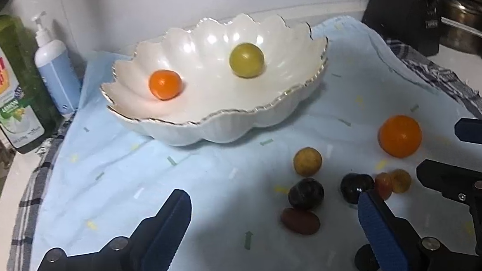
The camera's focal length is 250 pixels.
Suppose a detector swapped the horizontal pixel positions of the green fruit @ (246, 59) and the small orange fruit @ (400, 135), with x growing rightward. Would the x-value it gives the green fruit @ (246, 59) be too large or too small? too large
From the camera's view, can you rule out the green fruit @ (246, 59) being to the right of the small orange fruit @ (400, 135)? yes
